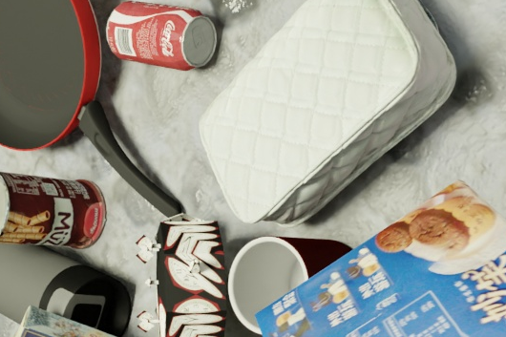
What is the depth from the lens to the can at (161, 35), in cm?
78.4
